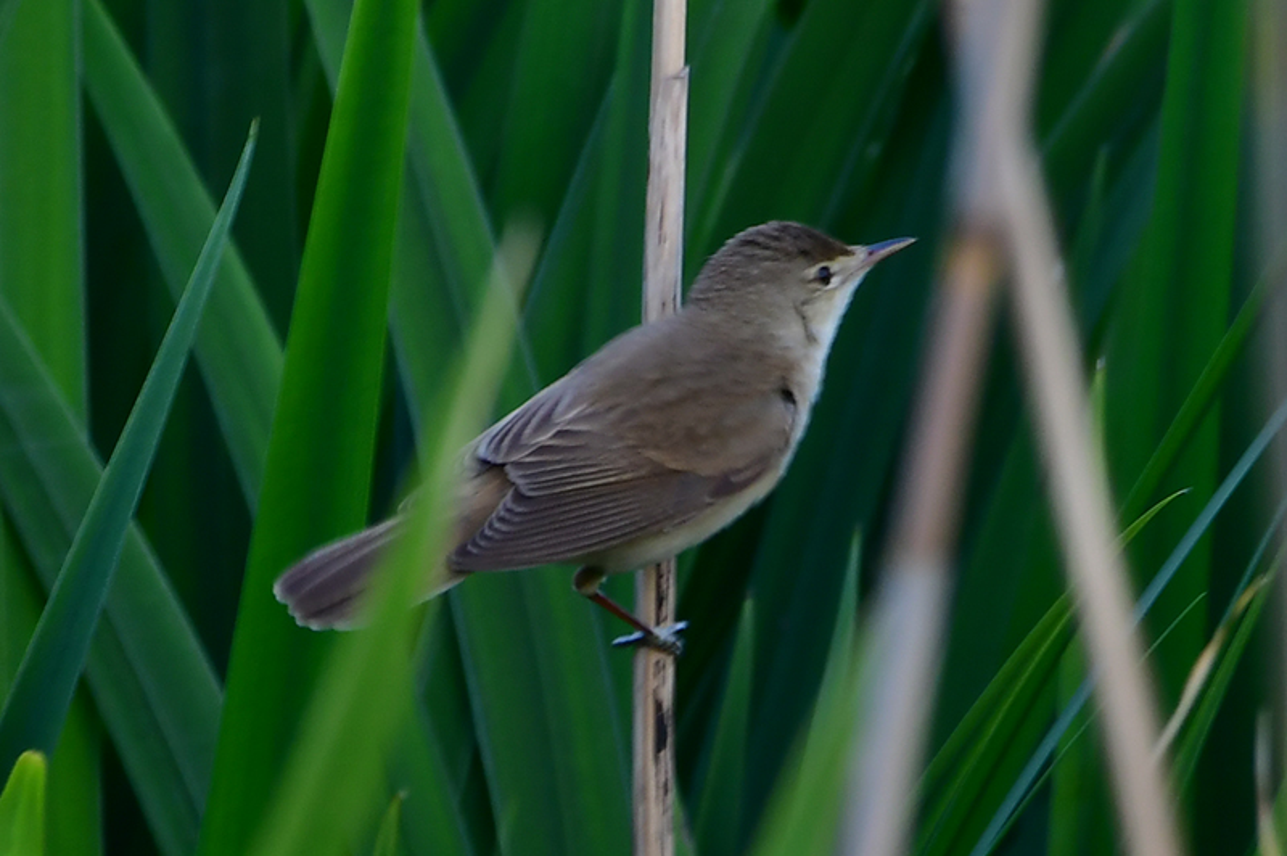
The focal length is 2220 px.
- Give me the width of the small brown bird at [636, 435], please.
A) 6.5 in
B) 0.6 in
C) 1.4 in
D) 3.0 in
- C)
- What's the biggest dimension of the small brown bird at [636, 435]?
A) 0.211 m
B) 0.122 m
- B)
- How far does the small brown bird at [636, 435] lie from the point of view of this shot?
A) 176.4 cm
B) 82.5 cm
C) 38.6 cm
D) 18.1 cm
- C)
